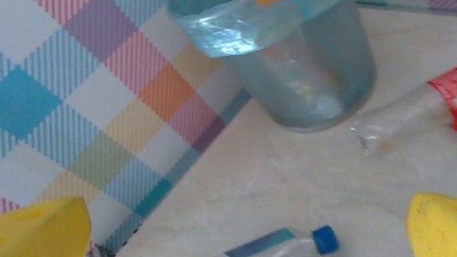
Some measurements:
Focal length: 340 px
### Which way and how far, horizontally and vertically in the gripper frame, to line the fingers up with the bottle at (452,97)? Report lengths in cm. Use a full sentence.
Move the gripper 26.2 centimetres to the right and 13.3 centimetres down.

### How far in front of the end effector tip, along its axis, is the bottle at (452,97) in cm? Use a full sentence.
The approach-axis offset between the TCP and the bottle at (452,97) is 31.1 centimetres.

